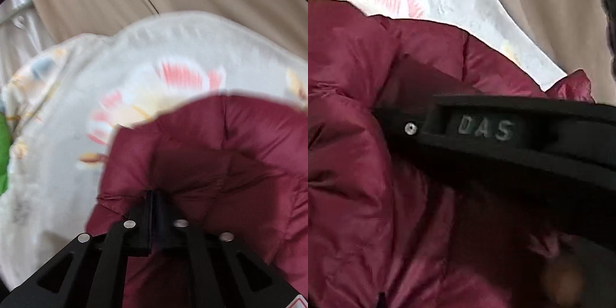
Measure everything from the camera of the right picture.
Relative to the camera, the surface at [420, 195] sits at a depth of 13.4 centimetres.
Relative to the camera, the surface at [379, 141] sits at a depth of 12.3 centimetres.
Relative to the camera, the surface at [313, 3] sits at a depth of 17.4 centimetres.
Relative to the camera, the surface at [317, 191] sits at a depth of 10.1 centimetres.
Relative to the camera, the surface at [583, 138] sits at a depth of 7.7 centimetres.
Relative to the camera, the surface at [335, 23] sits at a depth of 16.0 centimetres.
